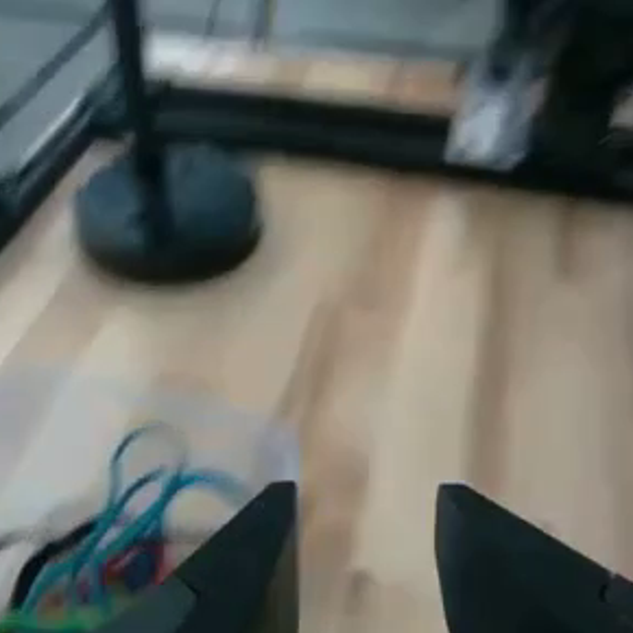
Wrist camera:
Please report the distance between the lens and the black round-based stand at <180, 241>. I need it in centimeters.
44 cm.
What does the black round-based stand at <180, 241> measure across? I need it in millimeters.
116 mm.
